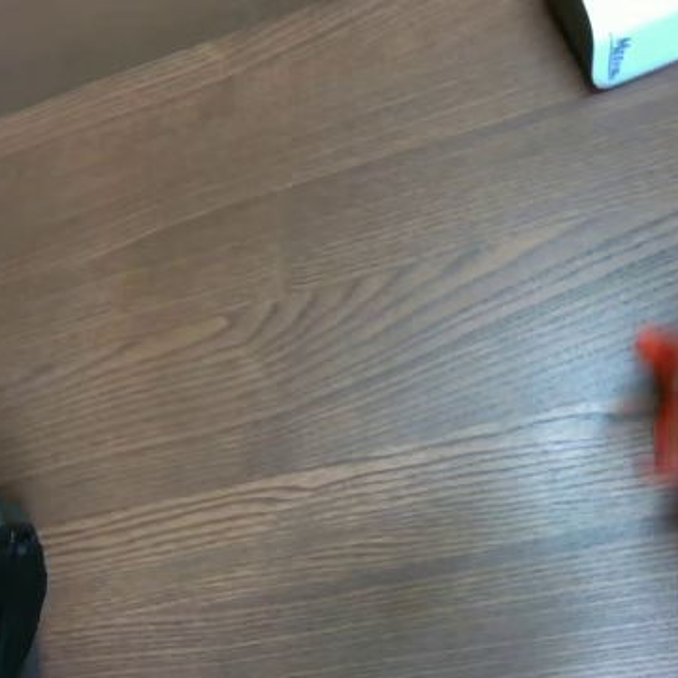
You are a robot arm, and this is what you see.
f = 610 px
Would the white barcode scanner remain out ahead of the end effector after it moves 0.2 m forward? (yes/no)
Yes
Which direction, left or right, aligns the end effector with the white barcode scanner?
Right
Self-check: in my camera frame, up or down to aim at the white barcode scanner?
Up
